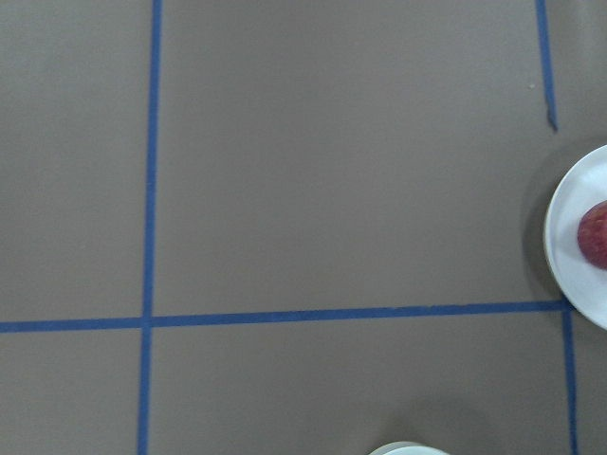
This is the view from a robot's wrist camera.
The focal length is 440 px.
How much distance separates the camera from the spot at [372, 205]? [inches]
17.0 inches

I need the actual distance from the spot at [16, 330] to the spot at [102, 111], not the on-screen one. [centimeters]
22.4 centimeters

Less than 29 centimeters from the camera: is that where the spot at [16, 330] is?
No

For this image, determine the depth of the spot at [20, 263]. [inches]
16.5 inches

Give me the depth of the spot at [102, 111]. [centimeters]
43.5 centimeters

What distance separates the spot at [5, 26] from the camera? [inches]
17.5 inches

